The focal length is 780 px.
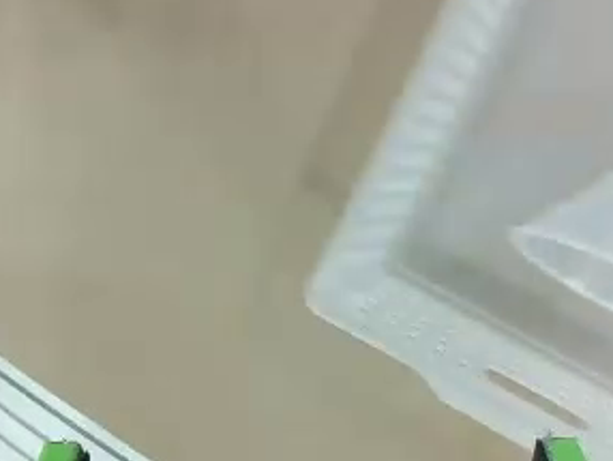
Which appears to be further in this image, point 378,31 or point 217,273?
point 217,273

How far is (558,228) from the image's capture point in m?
0.358

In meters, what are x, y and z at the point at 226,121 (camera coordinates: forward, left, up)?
(0.410, 0.043, 0.058)

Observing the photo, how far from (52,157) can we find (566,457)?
0.390 meters

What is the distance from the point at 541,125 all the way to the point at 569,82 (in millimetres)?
25

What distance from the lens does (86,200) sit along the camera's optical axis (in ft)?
1.459

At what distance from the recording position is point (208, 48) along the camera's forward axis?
40.9 centimetres

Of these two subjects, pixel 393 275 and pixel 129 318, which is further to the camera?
pixel 129 318

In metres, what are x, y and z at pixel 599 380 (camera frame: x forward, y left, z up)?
(0.357, -0.143, -0.072)

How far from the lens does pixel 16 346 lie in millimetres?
473

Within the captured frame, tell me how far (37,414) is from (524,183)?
0.482 meters

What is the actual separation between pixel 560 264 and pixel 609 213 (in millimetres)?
34

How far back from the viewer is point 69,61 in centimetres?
44.1

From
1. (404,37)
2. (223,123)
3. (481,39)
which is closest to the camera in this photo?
(481,39)

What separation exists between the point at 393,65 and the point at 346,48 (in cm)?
2.6

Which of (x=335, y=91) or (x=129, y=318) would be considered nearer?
(x=335, y=91)

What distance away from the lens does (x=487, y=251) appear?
0.370 metres

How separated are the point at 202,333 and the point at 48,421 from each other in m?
0.295

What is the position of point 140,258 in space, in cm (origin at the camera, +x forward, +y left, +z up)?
(43.6, 9.4, -1.6)

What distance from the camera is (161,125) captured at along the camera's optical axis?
42.3cm

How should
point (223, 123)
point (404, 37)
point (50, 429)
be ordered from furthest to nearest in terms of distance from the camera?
point (50, 429), point (223, 123), point (404, 37)

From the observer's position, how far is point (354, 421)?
401 millimetres

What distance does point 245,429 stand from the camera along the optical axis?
1.389 feet
